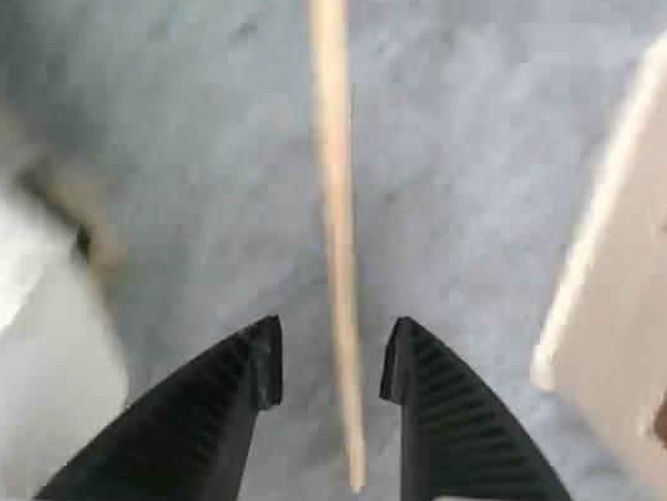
<question>Is the spot at (194, 14) more than 7.9 cm from where the picture was taken? Yes or no?</question>
<answer>yes</answer>
<question>Depth to the spot at (280, 53), please. Tell me briefly.</question>
<answer>The camera sees the spot at (280, 53) at a depth of 16 cm.</answer>
<question>What distance is the spot at (488, 130) from the camera at? Tell me briefly.</question>
<answer>The spot at (488, 130) is at a depth of 19 cm.</answer>
<question>What's the camera's distance to the spot at (339, 38)? Tell me briefly.</question>
<answer>The spot at (339, 38) is at a depth of 16 cm.</answer>
<question>what is distance of the spot at (428, 95) to the camera
Tell me briefly.</question>
<answer>From where the picture was taken, the spot at (428, 95) is about 18 cm away.</answer>
